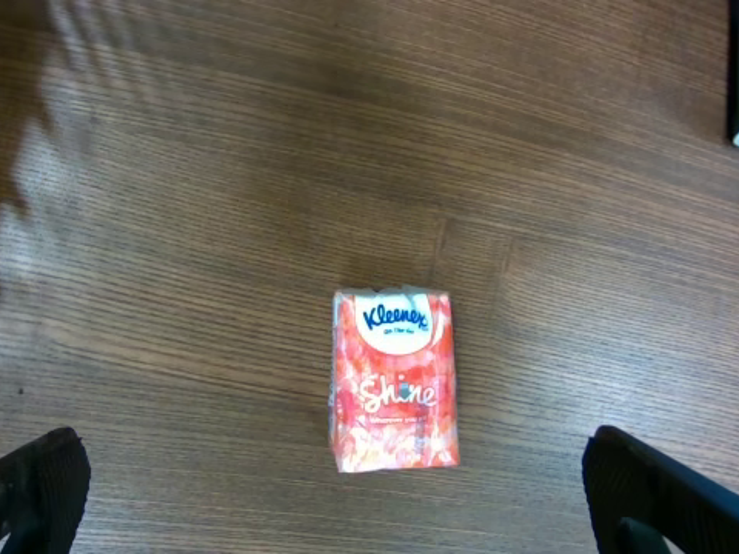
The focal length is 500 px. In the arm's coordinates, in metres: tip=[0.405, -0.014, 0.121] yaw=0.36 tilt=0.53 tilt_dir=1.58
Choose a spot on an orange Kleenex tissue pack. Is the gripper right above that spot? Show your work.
Orange Kleenex tissue pack: pixel (393, 385)
Spot straight below the gripper: (276, 362)
Gap right in the image ~ 0.046 m
Gap up in the image ~ -0.006 m
Image right, in the arm's axes = (cos(yaw), sin(yaw)) = (cos(0.36), sin(0.36)) = (0.936, 0.352)
Image up, in the arm's axes = (-sin(yaw), cos(yaw)) = (-0.352, 0.936)
Move = gap right * image right + gap up * image up = 0.046 * (0.936, 0.352) + (-0.006) * (-0.352, 0.936) = (0.045, 0.011) m
New position = tip + move = (0.405, -0.014) + (0.045, 0.011) = (0.450, -0.003) m
Length of the move = sqrt(0.045**2 + 0.011**2) = 0.046 m
Lined up (within 0.02 m)? 0.046 >= 0.02, so no
